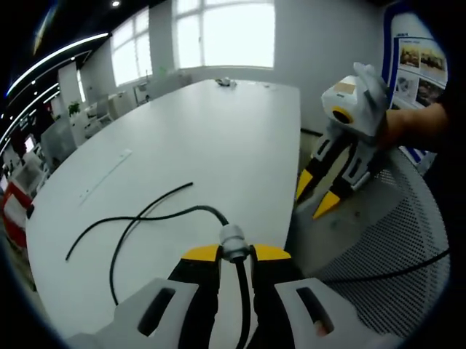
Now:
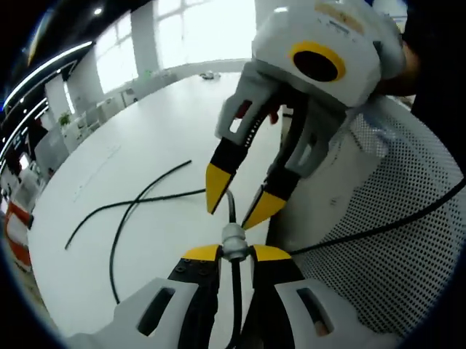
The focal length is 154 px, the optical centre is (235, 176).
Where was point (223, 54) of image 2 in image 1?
[240, 60]
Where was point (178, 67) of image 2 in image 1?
[194, 68]
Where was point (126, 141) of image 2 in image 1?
[135, 146]
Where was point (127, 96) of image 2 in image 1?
[139, 92]
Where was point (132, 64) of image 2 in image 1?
[148, 60]
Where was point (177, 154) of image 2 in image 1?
[189, 172]
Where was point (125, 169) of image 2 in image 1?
[133, 180]
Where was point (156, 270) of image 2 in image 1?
hidden
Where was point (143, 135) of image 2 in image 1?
[154, 142]
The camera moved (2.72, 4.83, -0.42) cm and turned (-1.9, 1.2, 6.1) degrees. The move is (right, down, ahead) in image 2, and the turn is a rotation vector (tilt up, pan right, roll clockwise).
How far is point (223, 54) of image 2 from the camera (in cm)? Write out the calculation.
Match in image 1: (240, 60)
Lens distortion: too large to triangulate
Depth ≈ 169.6 cm
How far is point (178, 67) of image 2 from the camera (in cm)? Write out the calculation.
Match in image 1: (194, 68)
Lens distortion: too large to triangulate
Depth ≈ 185.4 cm
